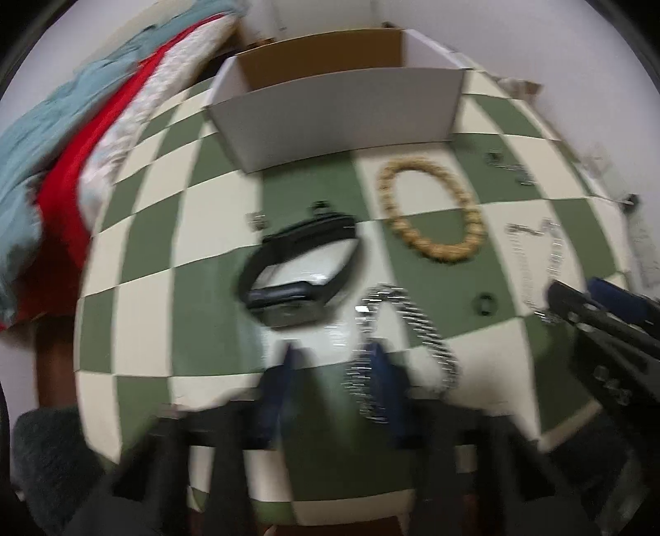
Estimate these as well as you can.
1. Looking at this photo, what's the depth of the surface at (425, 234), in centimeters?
I'd estimate 15.1 centimeters.
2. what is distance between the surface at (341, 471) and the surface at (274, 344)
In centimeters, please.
Roughly 8.3 centimeters in a straight line.
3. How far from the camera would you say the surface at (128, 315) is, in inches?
Approximately 6.3 inches.
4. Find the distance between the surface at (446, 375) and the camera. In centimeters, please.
Looks like 12.1 centimeters.
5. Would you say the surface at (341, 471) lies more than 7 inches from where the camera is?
Nope
